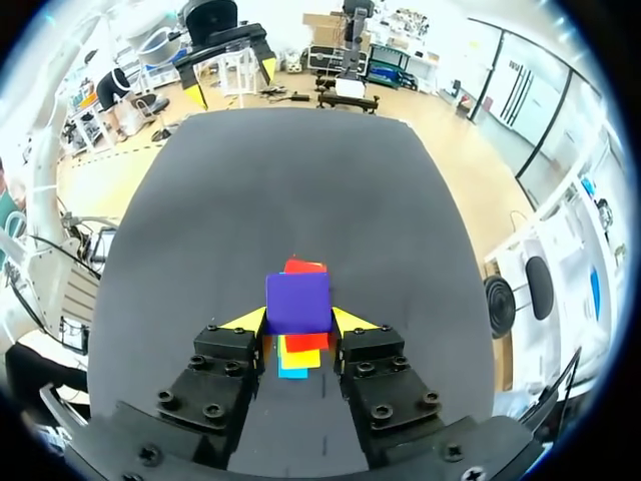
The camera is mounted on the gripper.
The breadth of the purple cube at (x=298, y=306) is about 3 cm.
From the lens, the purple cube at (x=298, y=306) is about 9 cm away.
